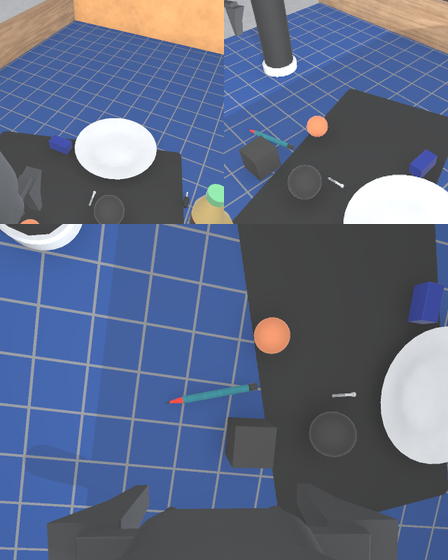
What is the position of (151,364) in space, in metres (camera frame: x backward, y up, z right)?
(-0.370, 0.033, -0.087)

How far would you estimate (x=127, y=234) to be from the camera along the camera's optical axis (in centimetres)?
34.7

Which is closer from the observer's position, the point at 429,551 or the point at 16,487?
the point at 16,487

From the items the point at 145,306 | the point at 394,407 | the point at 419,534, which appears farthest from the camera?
the point at 419,534

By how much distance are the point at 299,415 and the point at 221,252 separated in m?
0.23

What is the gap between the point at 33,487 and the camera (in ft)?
1.19

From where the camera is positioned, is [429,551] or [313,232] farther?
[429,551]

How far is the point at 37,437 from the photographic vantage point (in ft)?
1.17

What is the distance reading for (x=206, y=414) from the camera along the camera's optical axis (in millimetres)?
389

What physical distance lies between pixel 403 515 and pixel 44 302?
1.832 feet

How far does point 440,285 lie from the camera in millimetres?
393

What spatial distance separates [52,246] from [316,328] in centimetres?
31.9

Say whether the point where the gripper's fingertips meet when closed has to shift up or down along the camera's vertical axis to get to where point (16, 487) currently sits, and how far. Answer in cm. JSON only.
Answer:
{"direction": "down", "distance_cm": 6.2}

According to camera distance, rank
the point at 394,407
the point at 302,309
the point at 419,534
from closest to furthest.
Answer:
the point at 302,309 < the point at 394,407 < the point at 419,534

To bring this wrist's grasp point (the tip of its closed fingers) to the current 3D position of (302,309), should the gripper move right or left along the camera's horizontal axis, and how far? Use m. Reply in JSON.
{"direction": "right", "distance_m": 0.100}

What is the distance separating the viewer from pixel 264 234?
1.221 feet

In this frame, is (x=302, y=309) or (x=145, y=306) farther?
(x=302, y=309)

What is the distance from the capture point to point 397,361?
0.41 metres

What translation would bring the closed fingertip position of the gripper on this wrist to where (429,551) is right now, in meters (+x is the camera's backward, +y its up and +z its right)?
(-0.326, -0.198, 0.319)

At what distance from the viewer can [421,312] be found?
397 mm

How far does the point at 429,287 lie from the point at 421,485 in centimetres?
28.1

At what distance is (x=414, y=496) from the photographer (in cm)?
45.7

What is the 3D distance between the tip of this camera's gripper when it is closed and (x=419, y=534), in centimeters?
46.7

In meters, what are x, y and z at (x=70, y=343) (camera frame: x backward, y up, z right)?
(-0.351, 0.055, -0.175)

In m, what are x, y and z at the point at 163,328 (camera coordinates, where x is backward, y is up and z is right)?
(-0.367, 0.075, -0.072)

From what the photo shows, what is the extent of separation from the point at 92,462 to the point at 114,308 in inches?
7.28

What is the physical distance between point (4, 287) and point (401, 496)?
0.58 metres
